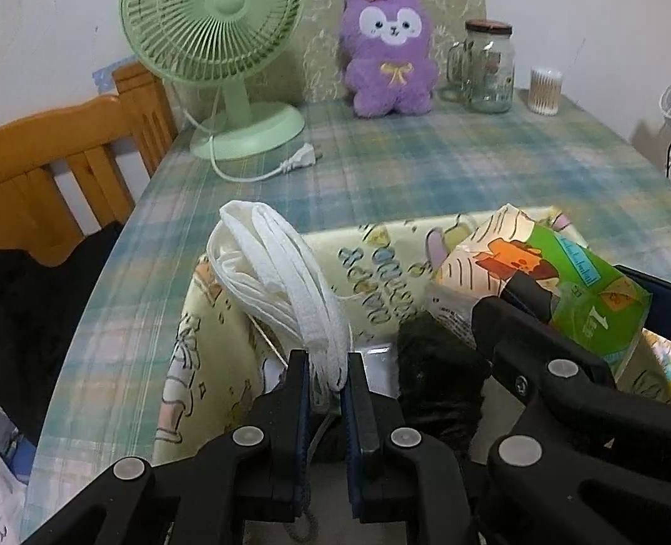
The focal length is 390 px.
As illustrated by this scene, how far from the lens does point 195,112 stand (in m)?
0.585

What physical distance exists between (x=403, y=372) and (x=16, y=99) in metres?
0.796

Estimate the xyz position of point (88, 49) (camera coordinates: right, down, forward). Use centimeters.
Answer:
(-41.4, -37.5, 46.8)

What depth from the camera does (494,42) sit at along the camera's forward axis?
1.470 feet

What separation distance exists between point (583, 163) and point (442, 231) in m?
0.360

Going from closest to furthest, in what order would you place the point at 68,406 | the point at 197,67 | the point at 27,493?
the point at 27,493 < the point at 68,406 < the point at 197,67

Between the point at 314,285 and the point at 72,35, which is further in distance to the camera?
the point at 72,35

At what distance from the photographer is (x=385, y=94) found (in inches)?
19.66

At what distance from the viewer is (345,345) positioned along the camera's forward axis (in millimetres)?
110

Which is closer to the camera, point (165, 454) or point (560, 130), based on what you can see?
point (165, 454)

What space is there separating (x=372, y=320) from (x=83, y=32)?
25.78 inches

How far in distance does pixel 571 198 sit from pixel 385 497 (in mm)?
397

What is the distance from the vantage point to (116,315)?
0.295 metres

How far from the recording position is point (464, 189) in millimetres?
376

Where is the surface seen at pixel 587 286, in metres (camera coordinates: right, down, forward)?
(0.087, 0.005, 0.112)

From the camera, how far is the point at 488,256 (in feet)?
0.409

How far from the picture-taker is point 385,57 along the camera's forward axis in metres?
0.474
